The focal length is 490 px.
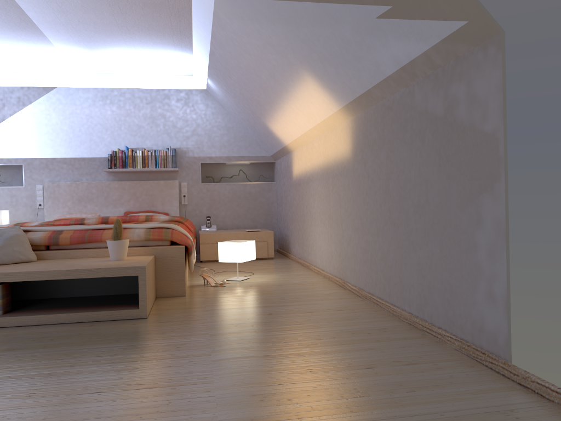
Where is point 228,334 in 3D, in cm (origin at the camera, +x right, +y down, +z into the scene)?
(-26, 62, 243)

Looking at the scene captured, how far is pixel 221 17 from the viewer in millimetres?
3877

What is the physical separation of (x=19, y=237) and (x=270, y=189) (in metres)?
3.81

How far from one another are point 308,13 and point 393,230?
131 centimetres

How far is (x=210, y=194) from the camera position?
6.51 m

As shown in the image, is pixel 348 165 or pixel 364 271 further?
pixel 348 165

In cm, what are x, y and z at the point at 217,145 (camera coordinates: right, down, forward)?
(-85, -87, 652)

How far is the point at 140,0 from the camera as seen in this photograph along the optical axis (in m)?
4.08

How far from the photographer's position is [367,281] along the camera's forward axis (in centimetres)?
320

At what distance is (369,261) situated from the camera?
10.3 feet

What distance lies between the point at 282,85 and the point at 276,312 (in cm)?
198

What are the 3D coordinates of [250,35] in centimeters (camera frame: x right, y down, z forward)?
(-23, -133, 369)

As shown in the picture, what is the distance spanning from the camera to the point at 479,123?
1898 millimetres

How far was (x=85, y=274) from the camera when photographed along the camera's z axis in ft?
9.05

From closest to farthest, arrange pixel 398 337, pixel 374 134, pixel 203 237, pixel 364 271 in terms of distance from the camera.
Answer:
pixel 398 337 < pixel 374 134 < pixel 364 271 < pixel 203 237

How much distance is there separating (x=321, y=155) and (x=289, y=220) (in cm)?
166

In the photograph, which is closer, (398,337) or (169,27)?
(398,337)

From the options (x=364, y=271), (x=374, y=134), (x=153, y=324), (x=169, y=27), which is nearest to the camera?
(x=153, y=324)

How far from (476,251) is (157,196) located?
497cm

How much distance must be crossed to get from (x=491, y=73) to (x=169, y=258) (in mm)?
2441

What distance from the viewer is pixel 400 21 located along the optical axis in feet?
7.05

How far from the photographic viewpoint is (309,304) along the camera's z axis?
3.09 metres

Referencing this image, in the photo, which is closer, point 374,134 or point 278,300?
point 374,134
